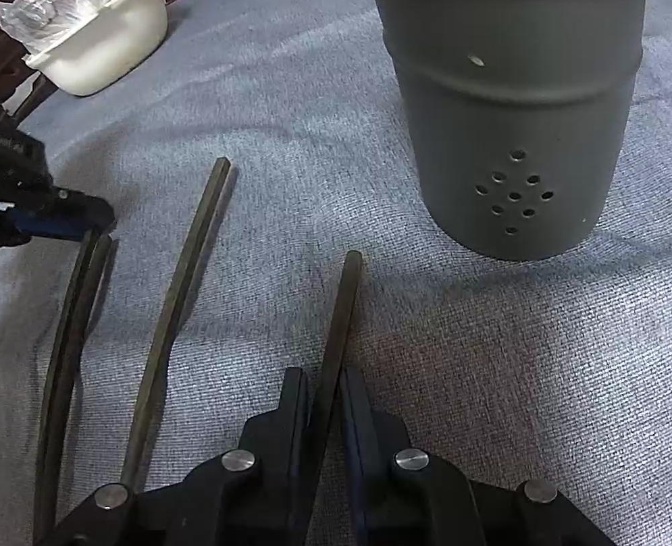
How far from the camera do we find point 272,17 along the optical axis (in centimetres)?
31.6

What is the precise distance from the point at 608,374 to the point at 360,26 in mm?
264

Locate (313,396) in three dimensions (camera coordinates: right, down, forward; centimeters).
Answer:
(-0.7, 3.9, 12.8)

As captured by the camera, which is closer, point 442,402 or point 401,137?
point 442,402

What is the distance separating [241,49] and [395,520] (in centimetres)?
33.0

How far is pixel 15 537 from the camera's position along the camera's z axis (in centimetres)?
11.8

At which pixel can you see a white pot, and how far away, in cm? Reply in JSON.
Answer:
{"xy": [103, 38], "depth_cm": 31.9}

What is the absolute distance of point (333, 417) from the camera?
0.123 m

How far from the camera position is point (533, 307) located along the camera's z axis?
12.1 cm

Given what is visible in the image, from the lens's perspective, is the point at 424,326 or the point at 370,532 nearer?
the point at 370,532

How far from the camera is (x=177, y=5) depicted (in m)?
0.479

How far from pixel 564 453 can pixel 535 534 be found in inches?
2.02

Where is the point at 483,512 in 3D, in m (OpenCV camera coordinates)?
(0.029, 0.046, 0.066)

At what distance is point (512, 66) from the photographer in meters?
0.073

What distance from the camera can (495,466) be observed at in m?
0.101

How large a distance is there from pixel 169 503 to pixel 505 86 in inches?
4.31

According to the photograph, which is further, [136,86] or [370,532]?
[136,86]

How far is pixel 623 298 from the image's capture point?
4.32 inches
